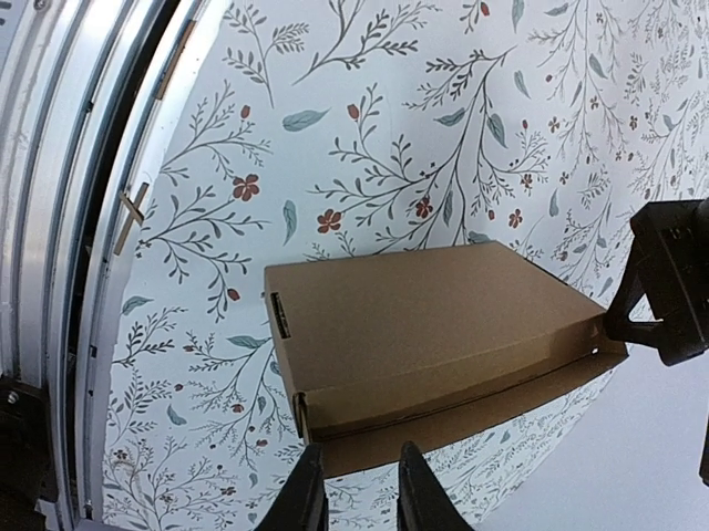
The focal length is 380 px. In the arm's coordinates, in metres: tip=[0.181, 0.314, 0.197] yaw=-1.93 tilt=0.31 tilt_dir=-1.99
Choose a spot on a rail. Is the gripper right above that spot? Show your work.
Rail: pixel (67, 221)
Where the gripper would land: (274, 228)
Error right in the image ≈ -0.145 m
Error up in the image ≈ 0.029 m
Image right, in the arm's axes = (cos(yaw), sin(yaw)) = (cos(-1.93), sin(-1.93)) = (-0.352, -0.936)
Image up, in the arm's axes = (-sin(yaw), cos(yaw)) = (0.936, -0.352)
Move = error right × image right + error up × image up = -0.145 × (-0.352, -0.936) + 0.029 × (0.936, -0.352) = (0.078, 0.126) m
New position = tip + move = (0.181, 0.314) + (0.078, 0.126) = (0.259, 0.440) m
Length of the move = √(0.078² + 0.126²) = 0.148 m
Lined up (within 0.02 m)? 0.148 ≥ 0.02, so no
